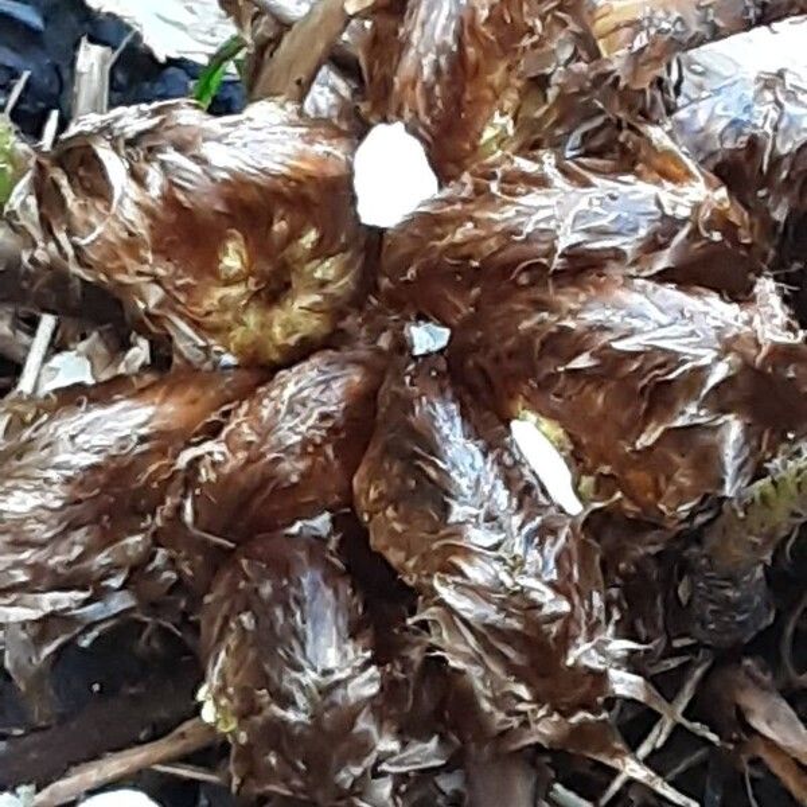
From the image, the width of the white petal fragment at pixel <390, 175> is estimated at 0.010 m.
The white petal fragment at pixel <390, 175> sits 0.333 m from the camera.
